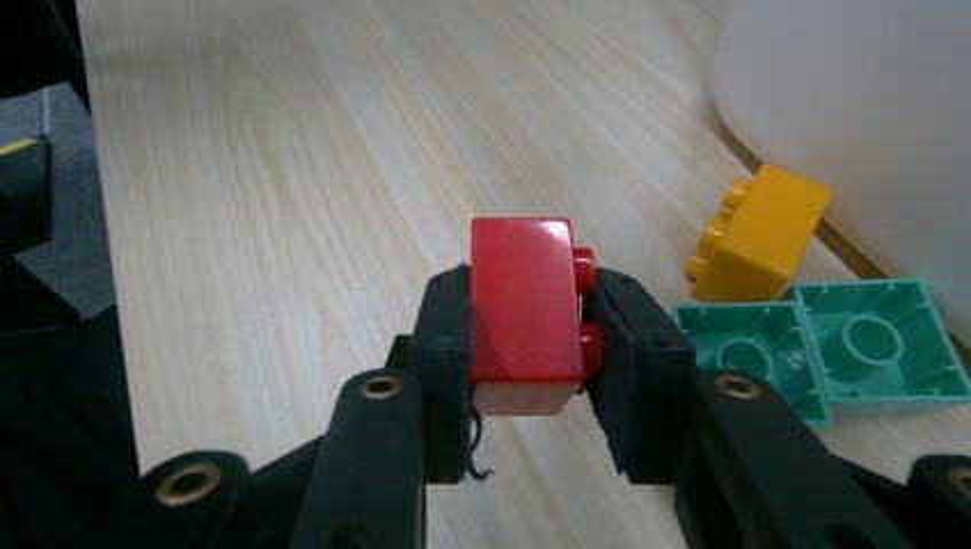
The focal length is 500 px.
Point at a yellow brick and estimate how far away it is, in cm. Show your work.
Location: (761, 232)
Endpoints: (713, 220), (797, 261)
Size in the image = √((797 - 713)² + (261 - 220)²) = 93 px
Real size ≈ 2.3 cm
Depth = focal length × real size / size in the image = 500 × 2.3 / 93 = 12.4 cm
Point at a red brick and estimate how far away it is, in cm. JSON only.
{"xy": [525, 316], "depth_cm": 9.1}
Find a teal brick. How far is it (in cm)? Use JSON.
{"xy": [825, 346], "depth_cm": 13.0}
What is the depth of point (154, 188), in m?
0.203
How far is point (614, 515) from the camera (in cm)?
12.9
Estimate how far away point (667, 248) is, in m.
0.164
